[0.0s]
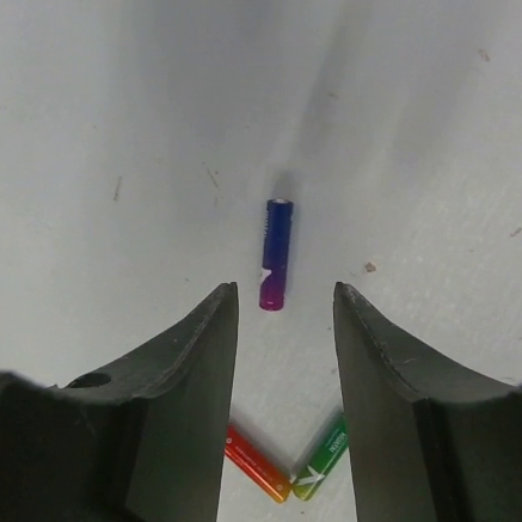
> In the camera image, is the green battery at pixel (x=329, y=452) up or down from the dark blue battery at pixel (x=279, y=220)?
Down.
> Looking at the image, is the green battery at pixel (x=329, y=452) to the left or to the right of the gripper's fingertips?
Right.
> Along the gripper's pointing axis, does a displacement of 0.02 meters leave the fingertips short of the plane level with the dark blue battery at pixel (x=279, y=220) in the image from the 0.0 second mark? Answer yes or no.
Yes.
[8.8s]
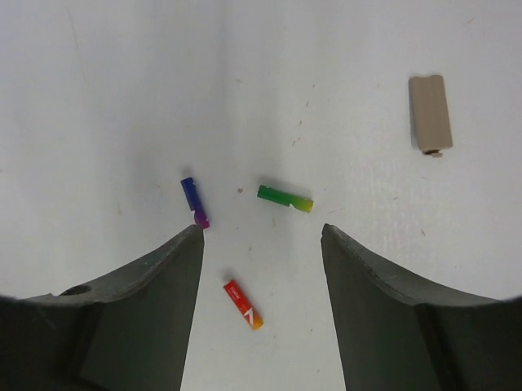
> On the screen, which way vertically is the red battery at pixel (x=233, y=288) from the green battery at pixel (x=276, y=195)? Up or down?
Down.
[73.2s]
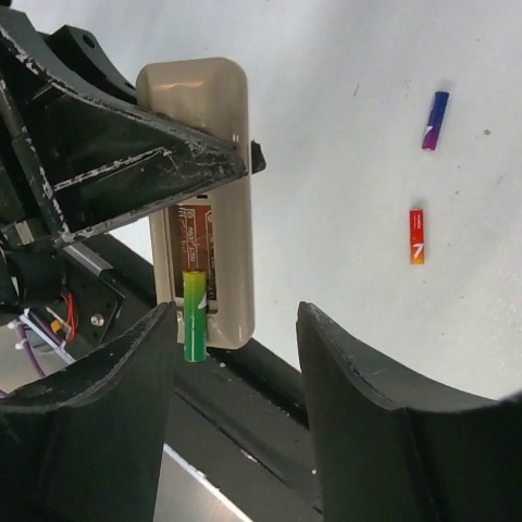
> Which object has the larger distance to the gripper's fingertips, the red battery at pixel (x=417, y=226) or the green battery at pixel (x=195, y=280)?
The red battery.
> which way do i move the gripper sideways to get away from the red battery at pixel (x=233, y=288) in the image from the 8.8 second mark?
Right.
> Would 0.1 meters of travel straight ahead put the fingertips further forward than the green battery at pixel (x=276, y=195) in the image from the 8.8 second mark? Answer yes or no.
Yes.
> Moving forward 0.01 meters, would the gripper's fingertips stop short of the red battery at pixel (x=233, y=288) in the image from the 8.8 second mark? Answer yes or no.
Yes.
